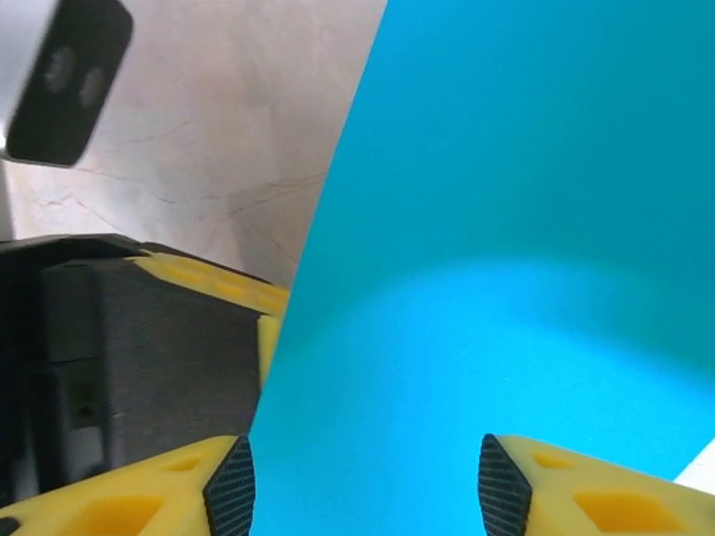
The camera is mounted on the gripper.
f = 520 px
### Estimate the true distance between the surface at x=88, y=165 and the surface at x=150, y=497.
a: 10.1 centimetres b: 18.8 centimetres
b

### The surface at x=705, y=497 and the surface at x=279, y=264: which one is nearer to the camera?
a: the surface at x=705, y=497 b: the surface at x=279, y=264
a

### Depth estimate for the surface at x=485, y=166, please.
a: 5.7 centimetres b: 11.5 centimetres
b

